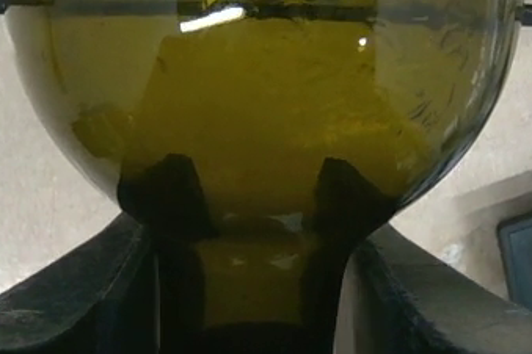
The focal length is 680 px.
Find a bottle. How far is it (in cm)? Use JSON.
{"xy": [262, 57], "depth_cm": 8.4}
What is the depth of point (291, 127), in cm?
8.7
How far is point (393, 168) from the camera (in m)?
0.093
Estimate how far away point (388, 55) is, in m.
0.087
